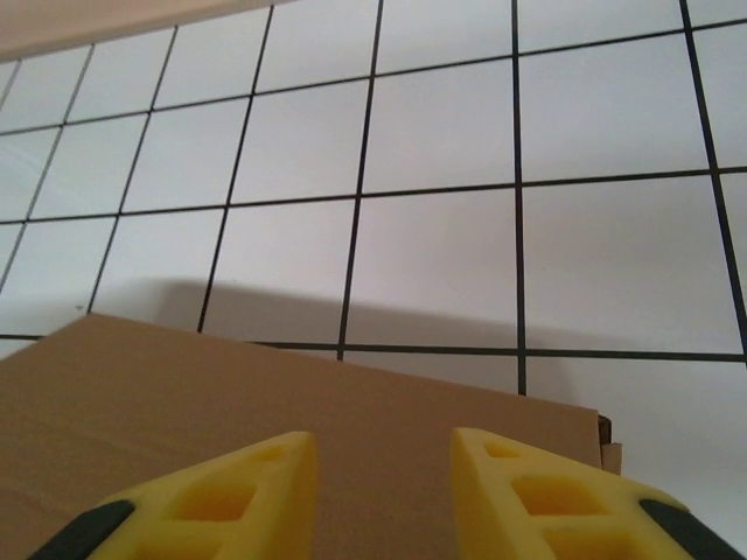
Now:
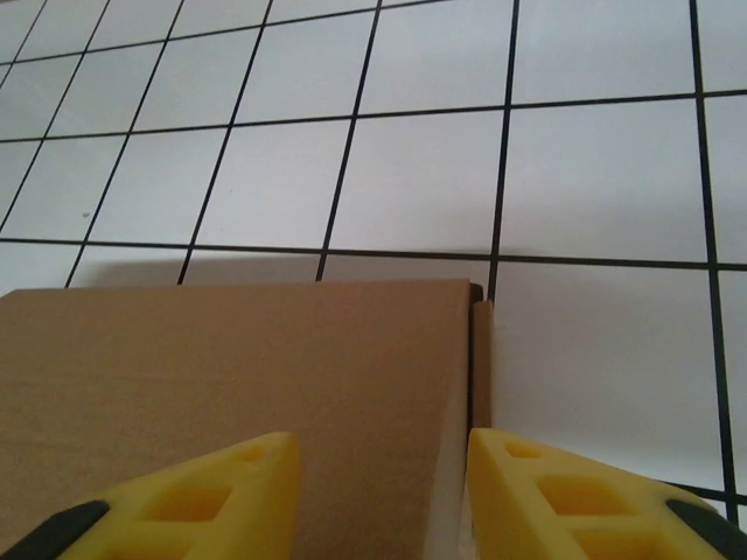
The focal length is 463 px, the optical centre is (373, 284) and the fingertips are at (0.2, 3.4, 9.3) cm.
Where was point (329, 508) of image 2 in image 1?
out of view
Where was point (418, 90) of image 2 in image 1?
[423, 166]
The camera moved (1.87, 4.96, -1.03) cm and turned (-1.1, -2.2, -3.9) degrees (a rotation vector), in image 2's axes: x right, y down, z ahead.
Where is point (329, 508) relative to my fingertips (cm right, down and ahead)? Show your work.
In image 1: out of view, so can't triangulate
Depth ≈ 13.9 cm
Right of the camera = (x - centre x) × depth / focal length = (329 - 373) × 13.9 / 463 = -1.3 cm
Down from the camera = (y - centre y) × depth / focal length = (508 - 284) × 13.9 / 463 = 6.7 cm
Offset = (right, down, depth) - fingertips = (-1.3, 6.7, 13.9) - (0.2, 3.4, 9.3) = (-1.5, 3.3, 4.6) cm
Between the fingers? no
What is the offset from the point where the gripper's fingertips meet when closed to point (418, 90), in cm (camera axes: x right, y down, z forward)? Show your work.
In image 1: (423, 166)
Lens distortion: small
Without the rotation = (423, 166) rotated by (1.1, 2.2, 3.9) degrees = (450, 160)
Disparity in y = 160 - 90 = 70 px
Pixels from centre = 160 - 284 = -124 px
Depth = (focal length × move down - pixels from centre × move ahead) / disparity = (463 × 4.96 - (-124) × (-1.03)) / 70 = (2296.48 - 127.72) / 70 = 2168.76 / 70 = 31.0 cm
Right of the camera = (x - centre x) × depth / focal length = (418 - 373) × 31.0 / 463 = 3.0 cm
Down from the camera = (y - centre y) × depth / focal length = (90 - 284) × 31.0 / 463 = -13.0 cm
Offset = (right, down, depth) - fingertips = (3.0, -13.0, 31.0) - (0.2, 3.4, 9.3) = (2.8, -16.4, 21.7) cm
Between the fingers? no
